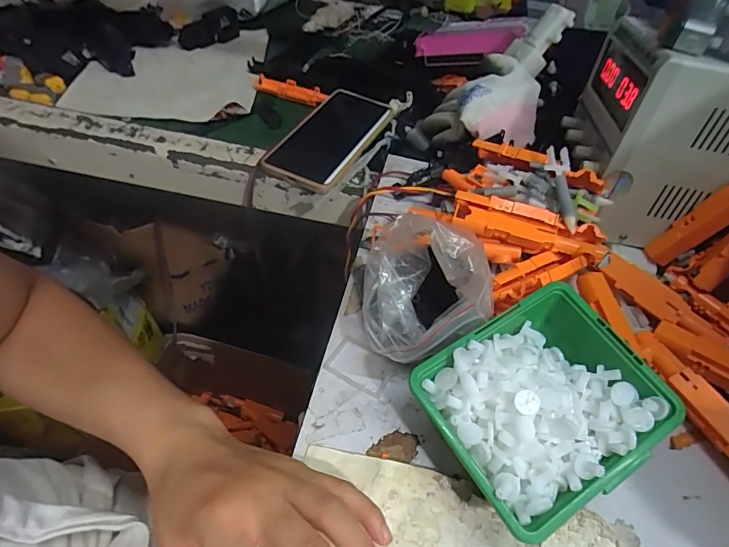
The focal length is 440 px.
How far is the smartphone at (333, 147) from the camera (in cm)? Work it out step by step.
Edges: (288, 180), (371, 99)
Real span across the view ≈ 12.9 cm
Span in pixels = √((371 - 288)² + (180 - 99)²) = 116 px
Depth = focal length × real span / span in pixels = 440 × 12.9 / 116 = 48.9 cm
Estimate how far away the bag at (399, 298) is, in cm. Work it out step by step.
Edges: (415, 212), (415, 362)
Real span across the view ≈ 10.1 cm
Span in pixels = 362 - 212 = 150 px
Depth = focal length × real span / span in pixels = 440 × 10.1 / 150 = 29.6 cm
